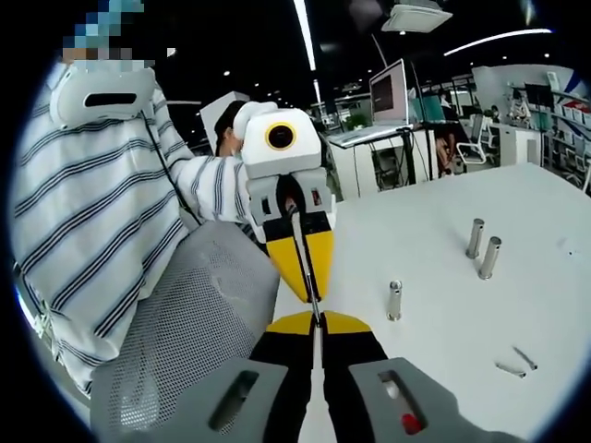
The surface at 317,64 appears at a camera distance of 10.6 feet.
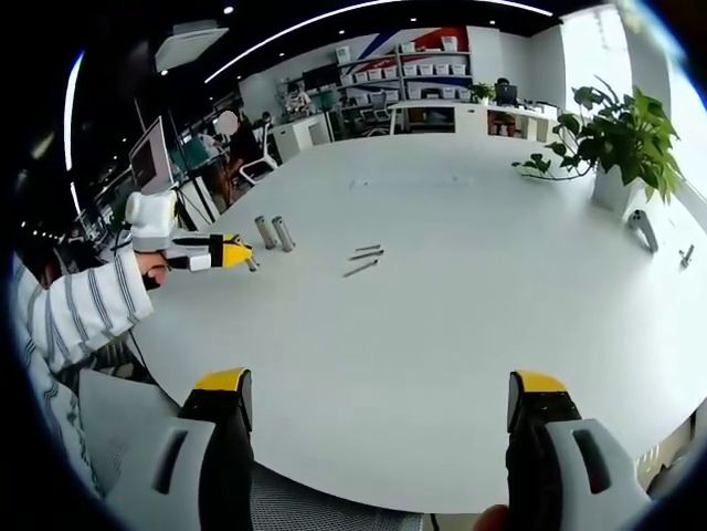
The surface at 282,207 appears at a camera distance of 1.8 feet.
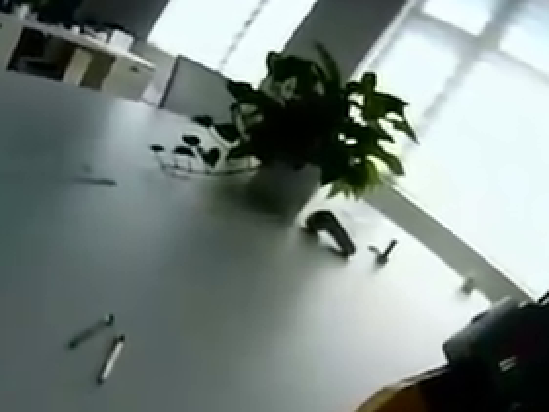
The surface at 239,385 appears at a camera distance of 1.0 feet.
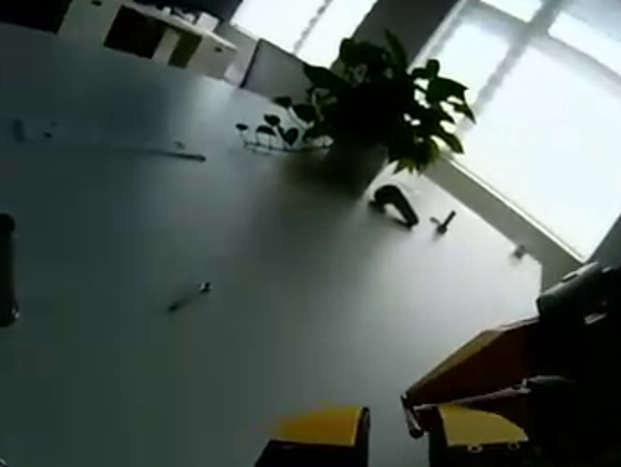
The surface at 454,182 appears at a camera distance of 7.8 feet.
